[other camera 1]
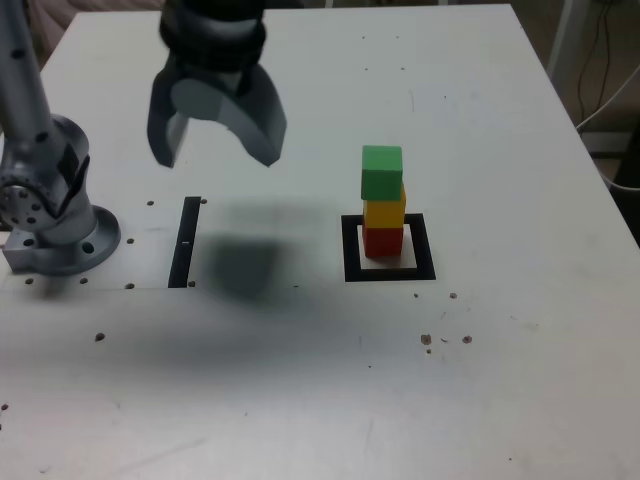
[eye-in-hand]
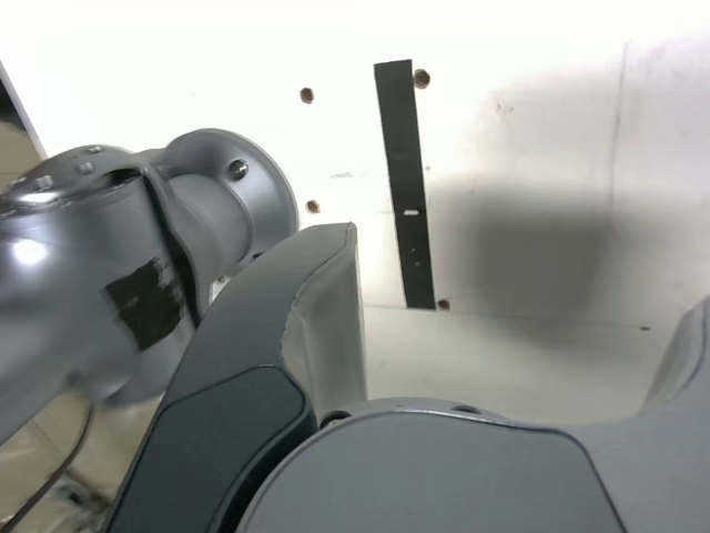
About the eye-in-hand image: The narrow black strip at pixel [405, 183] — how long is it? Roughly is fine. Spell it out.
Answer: six inches
